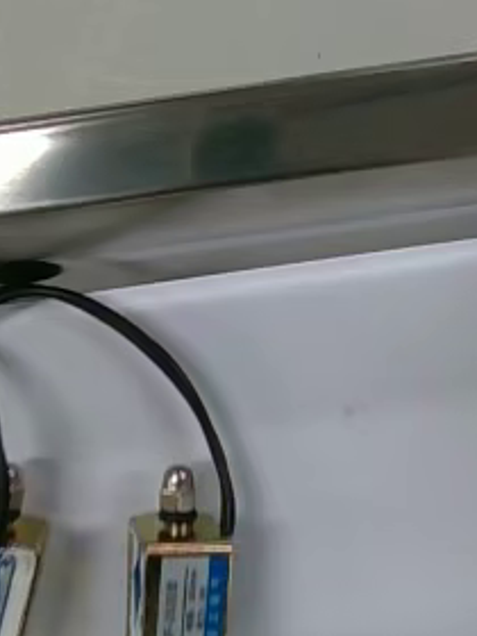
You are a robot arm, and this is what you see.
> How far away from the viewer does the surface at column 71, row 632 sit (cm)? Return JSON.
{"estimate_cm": 14.4}
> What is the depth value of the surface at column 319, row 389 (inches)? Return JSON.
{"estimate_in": 5.6}
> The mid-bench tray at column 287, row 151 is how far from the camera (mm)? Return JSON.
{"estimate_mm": 112}
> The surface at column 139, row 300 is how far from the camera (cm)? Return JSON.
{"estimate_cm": 14.2}
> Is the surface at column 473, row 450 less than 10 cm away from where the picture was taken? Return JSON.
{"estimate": false}
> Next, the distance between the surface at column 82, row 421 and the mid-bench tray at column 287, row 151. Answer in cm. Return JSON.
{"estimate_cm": 5.7}
